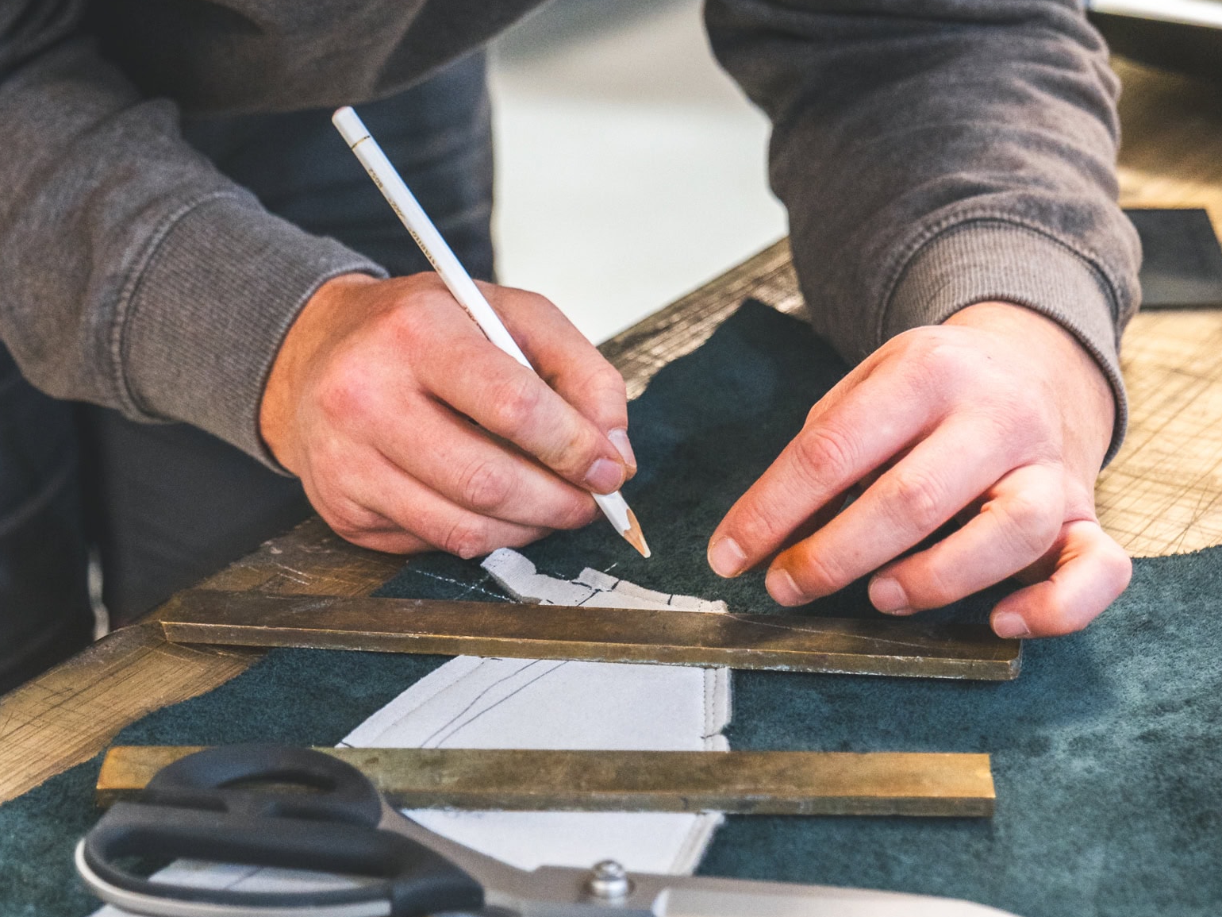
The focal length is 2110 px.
At what distance from the camera does the scissors located at 440,871 appear?

52.7 cm

What does the white chalk pencil located at 458,283 measure across?

0.7 cm

longest dimension the white chalk pencil located at 458,283

17.5 cm

Which is farther out, the steel scissor blade located at 756,909 or the white chalk pencil located at 458,283?

the white chalk pencil

